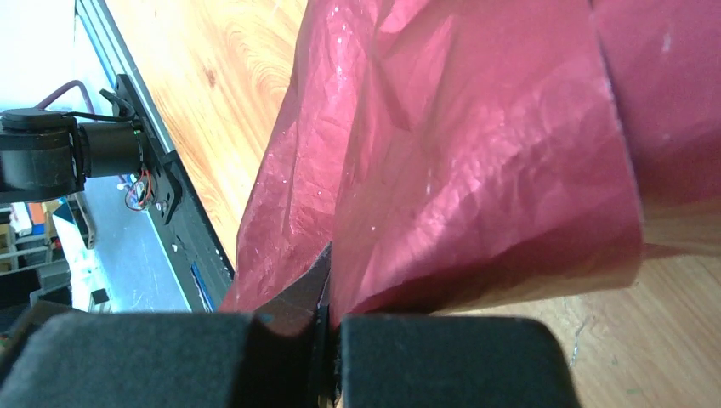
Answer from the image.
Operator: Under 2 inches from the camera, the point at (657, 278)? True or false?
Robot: false
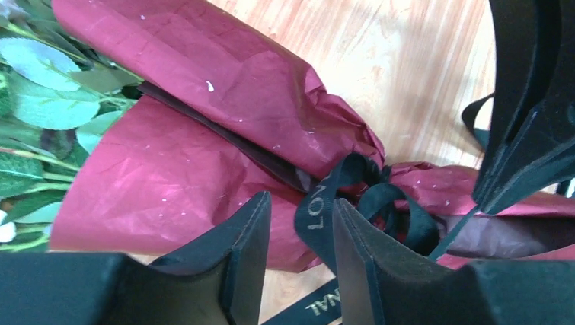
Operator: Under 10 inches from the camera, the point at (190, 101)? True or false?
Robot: true
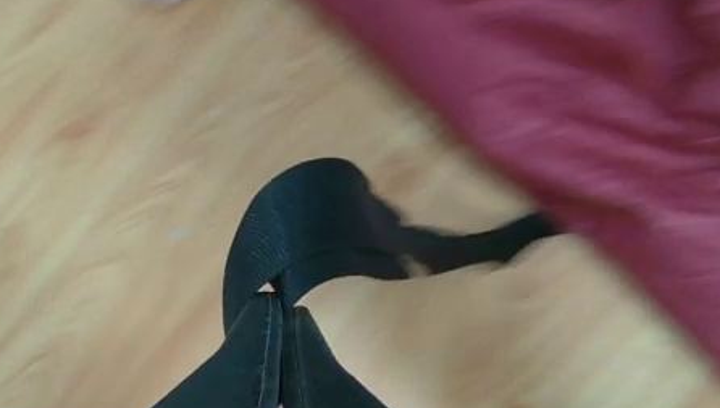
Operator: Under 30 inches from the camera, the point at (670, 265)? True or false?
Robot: true
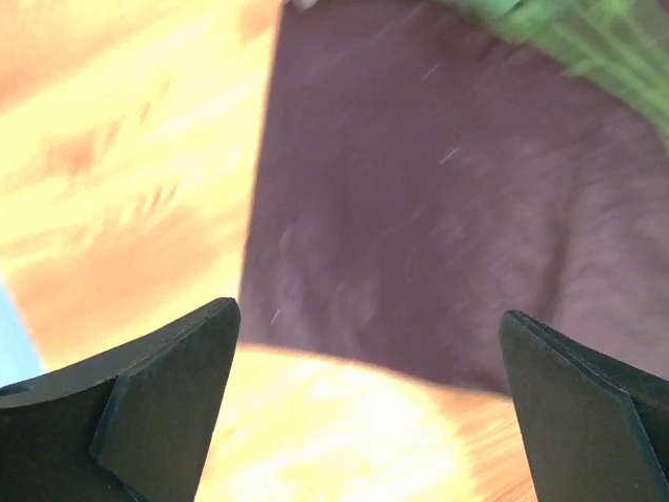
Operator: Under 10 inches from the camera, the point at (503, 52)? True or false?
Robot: false
